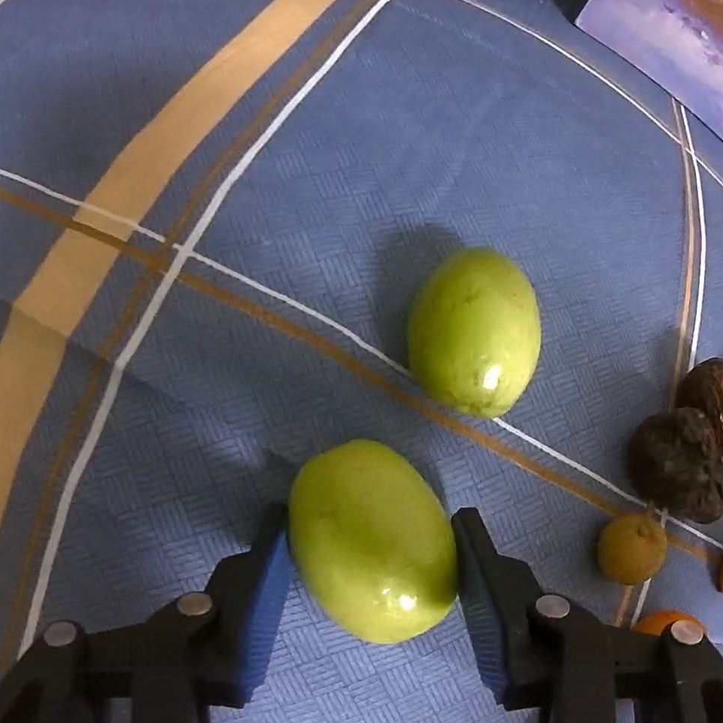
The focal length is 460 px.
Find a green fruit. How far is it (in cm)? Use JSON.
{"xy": [369, 533], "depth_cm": 9.4}
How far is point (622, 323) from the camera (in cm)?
16.3
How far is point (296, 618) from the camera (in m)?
0.118
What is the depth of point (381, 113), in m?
0.157
